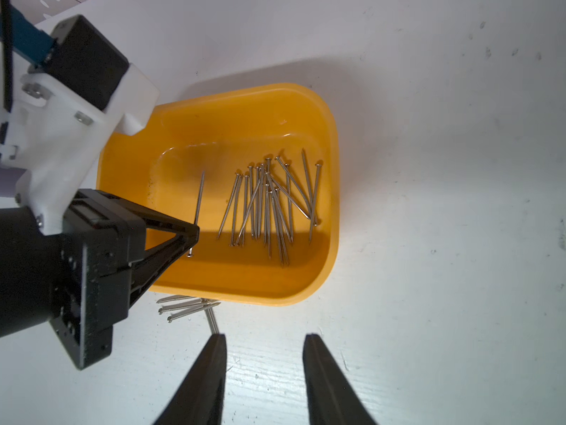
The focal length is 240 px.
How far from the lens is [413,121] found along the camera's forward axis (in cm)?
22.8

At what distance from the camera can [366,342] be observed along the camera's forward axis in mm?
223

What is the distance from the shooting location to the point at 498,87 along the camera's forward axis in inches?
8.44

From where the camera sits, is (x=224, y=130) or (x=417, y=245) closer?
(x=417, y=245)

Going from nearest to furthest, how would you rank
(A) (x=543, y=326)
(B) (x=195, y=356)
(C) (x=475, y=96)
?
1. (A) (x=543, y=326)
2. (C) (x=475, y=96)
3. (B) (x=195, y=356)

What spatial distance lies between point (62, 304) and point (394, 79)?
0.972ft

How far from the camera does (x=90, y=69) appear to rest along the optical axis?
0.366ft

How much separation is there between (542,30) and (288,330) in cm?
32.3

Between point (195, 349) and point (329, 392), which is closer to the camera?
point (329, 392)

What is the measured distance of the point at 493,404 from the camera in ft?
0.654

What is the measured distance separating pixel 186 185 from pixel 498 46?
32.1 centimetres

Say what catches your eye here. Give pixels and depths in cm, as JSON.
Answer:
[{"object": "single nail", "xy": [200, 199], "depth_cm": 27.2}]

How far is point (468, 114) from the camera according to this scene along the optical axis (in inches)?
8.58

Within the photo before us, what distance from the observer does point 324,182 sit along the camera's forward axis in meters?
0.239

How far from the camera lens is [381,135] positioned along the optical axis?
0.765 feet

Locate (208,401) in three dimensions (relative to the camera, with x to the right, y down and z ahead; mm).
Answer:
(-22, 52, 69)

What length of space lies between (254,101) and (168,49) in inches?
7.81

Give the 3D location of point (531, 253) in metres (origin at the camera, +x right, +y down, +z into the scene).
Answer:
(0.191, 0.029, 0.201)
